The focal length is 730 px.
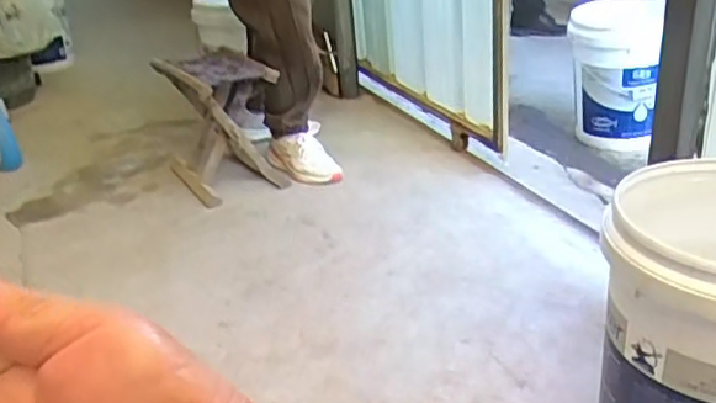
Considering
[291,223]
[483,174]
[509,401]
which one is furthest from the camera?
[483,174]

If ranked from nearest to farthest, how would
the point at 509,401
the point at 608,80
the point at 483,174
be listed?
1. the point at 509,401
2. the point at 483,174
3. the point at 608,80

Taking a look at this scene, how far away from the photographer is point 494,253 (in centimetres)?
146.4

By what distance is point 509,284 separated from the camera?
4.516 feet

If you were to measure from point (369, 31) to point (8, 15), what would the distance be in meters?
1.193

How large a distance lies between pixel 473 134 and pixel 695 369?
3.803 feet

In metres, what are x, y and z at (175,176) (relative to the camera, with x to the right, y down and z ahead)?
(-0.456, -0.061, 1.851)

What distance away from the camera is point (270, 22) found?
5.274 ft

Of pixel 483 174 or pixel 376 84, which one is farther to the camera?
pixel 376 84

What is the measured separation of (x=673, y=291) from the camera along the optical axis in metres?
0.732

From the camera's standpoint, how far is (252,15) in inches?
64.16

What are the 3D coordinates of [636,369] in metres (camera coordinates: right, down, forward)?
(0.321, 0.193, 0.823)

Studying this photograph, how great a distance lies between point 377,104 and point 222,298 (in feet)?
4.147

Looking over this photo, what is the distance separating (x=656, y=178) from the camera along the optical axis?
932 mm

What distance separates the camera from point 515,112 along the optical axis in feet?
7.730

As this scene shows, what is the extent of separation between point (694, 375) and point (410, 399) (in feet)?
1.534

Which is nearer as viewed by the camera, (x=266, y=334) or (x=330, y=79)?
(x=266, y=334)

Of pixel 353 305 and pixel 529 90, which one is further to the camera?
pixel 529 90

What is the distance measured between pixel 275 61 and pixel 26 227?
0.707 metres

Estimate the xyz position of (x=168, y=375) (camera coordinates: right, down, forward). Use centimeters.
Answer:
(-6.0, 5.5, 23.2)

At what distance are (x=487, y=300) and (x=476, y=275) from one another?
7.0 cm

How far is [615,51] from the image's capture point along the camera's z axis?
204.1 cm

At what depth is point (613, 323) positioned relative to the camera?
0.868 metres
